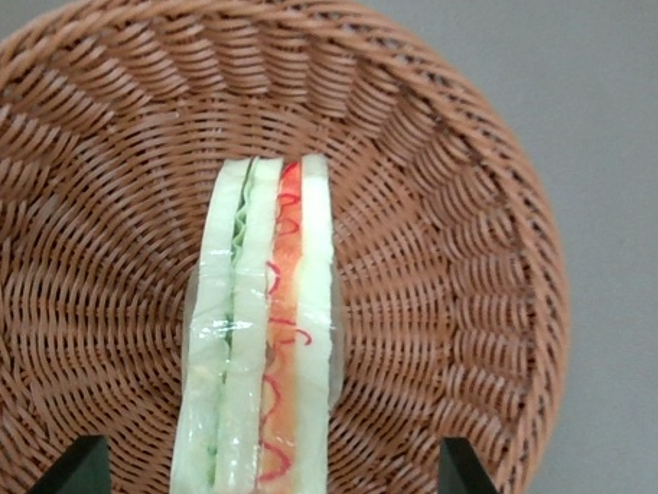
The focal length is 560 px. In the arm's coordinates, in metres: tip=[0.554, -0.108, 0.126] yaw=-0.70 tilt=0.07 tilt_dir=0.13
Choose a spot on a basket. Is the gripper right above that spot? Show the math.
Basket: at (29, 273)
Spot straight below the gripper: (279, 431)
Offset right in the image: about -0.121 m
Offset up in the image: about 0.038 m
Image right, in the arm's axes = (cos(yaw), sin(yaw)) = (cos(-0.70), sin(-0.70)) = (0.765, -0.644)
Image up, in the arm's axes = (-sin(yaw), cos(yaw)) = (0.644, 0.765)
Move = offset right * image right + offset up * image up = -0.121 * (0.765, -0.644) + 0.038 * (0.644, 0.765) = (-0.068, 0.107) m
New position = tip + move = (0.554, -0.108) + (-0.068, 0.107) = (0.486, -0.001) m
Length of the move = sqrt((-0.068)^2 + 0.107^2) = 0.127 m
Lined up (within 0.02 m)? 0.127 >= 0.02, so no
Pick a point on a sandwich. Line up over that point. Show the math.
Sandwich: at (257, 360)
Spot straight below the gripper: (279, 431)
Offset right in the image: about -0.007 m
Offset up in the image: about 0.019 m
Image right, in the arm's axes = (cos(yaw), sin(yaw)) = (cos(-0.70), sin(-0.70)) = (0.765, -0.644)
Image up, in the arm's axes = (-sin(yaw), cos(yaw)) = (0.644, 0.765)
Move = offset right * image right + offset up * image up = -0.007 * (0.765, -0.644) + 0.019 * (0.644, 0.765) = (0.007, 0.019) m
New position = tip + move = (0.554, -0.108) + (0.007, 0.019) = (0.561, -0.089) m
Length of the move = sqrt(0.007^2 + 0.019^2) = 0.02025 m
Lined up already (within 0.02 m)? 0.02025 >= 0.02, so no
